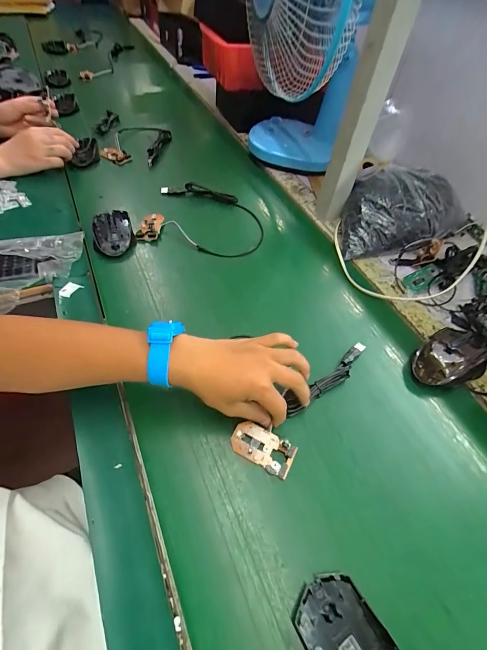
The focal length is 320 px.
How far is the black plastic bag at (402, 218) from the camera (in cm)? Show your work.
Edge pixels: (340, 215), (466, 215)
Real size ~ 22.5 cm
Apparent size = 466 - 340 = 126 px
Depth = focal length * real size / apparent size = 320 * 22.5 / 126 = 57.1 cm
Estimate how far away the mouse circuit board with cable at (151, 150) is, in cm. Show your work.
Edge pixels: (101, 154), (171, 133)
Real size ~ 16.8 cm
Apparent size = sqrt((171 - 101)**2 + (154 - 133)**2) = 73 px
Depth = focal length * real size / apparent size = 320 * 16.8 / 73 = 73.6 cm
